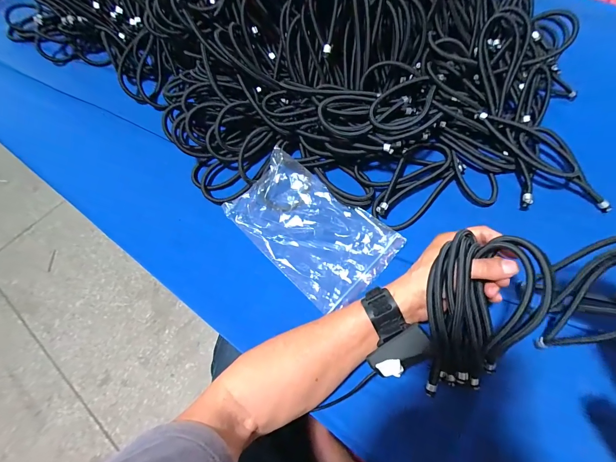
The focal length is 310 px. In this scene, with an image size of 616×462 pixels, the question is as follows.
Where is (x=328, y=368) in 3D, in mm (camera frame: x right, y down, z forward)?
(22, 152, 340)

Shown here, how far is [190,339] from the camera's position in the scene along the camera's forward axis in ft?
3.515

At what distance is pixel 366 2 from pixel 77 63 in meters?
0.647

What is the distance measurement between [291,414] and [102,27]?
79.5 cm

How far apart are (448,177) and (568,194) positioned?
0.611 feet

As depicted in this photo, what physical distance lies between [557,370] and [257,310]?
42.5 cm

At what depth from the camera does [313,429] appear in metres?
0.470

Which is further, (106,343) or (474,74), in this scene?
(106,343)

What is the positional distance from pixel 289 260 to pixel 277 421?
0.191 meters

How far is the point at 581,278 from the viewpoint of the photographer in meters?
0.325

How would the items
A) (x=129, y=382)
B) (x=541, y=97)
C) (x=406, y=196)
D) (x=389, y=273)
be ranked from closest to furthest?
(x=389, y=273)
(x=406, y=196)
(x=541, y=97)
(x=129, y=382)

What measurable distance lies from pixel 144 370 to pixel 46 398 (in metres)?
0.379

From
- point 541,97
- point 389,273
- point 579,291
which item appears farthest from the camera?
point 541,97

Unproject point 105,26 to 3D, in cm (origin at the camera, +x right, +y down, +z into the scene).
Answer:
(-41.7, -42.3, 63.2)

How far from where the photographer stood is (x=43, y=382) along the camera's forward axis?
1.131 metres

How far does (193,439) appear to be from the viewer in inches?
10.21

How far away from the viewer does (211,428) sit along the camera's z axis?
0.275 metres

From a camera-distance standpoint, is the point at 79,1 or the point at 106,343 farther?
the point at 106,343

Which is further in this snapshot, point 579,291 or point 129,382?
point 129,382

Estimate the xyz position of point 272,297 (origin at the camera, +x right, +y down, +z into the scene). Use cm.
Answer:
(-6.4, 11.9, 54.9)

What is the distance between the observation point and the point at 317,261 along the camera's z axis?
43.5cm

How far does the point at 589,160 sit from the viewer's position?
727mm

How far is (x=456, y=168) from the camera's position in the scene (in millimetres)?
474
